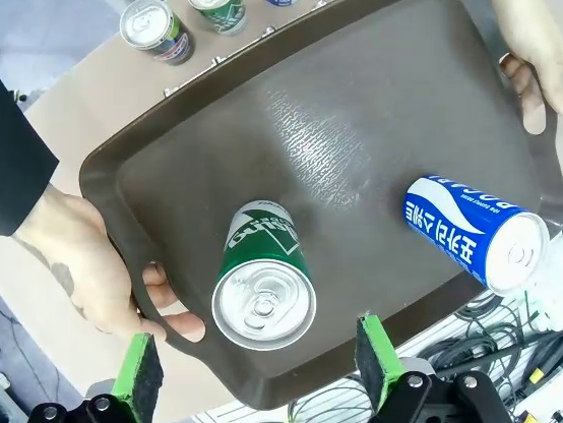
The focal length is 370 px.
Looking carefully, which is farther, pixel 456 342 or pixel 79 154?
pixel 456 342

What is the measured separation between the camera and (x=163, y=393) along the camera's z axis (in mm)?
585

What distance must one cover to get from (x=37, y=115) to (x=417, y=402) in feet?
1.897

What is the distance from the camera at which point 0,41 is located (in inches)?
45.79

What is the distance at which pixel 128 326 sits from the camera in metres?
0.254

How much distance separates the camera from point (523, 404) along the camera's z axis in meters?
0.776

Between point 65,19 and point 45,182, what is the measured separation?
140.1 centimetres

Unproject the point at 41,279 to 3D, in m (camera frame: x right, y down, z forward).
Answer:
(-0.401, 0.111, 0.517)

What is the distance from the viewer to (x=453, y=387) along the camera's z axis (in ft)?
0.340

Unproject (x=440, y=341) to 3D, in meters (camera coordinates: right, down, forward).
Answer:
(0.368, 0.293, 0.756)

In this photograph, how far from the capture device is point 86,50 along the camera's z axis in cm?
122.0

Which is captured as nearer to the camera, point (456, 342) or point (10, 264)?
point (10, 264)

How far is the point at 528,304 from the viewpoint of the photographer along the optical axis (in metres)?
0.728

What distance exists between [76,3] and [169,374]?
1.427 meters

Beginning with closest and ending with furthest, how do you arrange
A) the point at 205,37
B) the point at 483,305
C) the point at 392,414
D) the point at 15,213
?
the point at 392,414 < the point at 15,213 < the point at 205,37 < the point at 483,305

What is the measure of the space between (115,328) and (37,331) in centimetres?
45.5

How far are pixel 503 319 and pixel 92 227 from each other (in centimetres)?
88.3

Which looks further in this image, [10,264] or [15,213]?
[10,264]

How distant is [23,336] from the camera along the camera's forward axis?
1.542 m

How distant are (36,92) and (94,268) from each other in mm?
1447

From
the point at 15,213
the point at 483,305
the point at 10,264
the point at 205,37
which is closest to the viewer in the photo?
the point at 15,213

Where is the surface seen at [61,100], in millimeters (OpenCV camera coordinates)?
(-317, -165, 451)

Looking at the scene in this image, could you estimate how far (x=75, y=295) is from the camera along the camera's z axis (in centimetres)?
23.8
